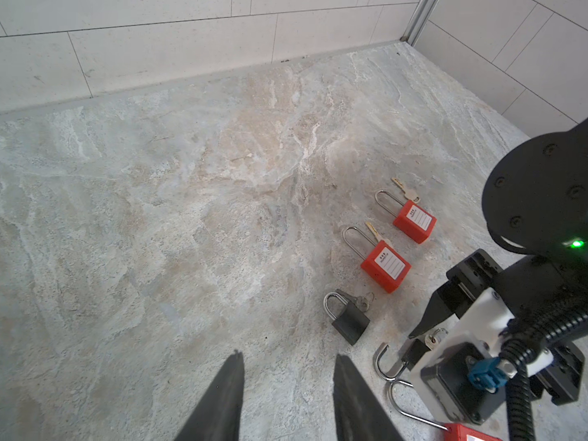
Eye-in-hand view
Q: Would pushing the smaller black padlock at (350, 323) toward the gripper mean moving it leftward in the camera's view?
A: yes
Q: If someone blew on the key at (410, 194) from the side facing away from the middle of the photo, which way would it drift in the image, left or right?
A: left
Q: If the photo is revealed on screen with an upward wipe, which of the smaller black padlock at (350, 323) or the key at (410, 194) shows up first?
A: the smaller black padlock
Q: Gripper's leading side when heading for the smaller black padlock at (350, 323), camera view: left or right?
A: right
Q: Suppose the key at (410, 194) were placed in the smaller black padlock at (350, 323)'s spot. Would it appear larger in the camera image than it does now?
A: yes
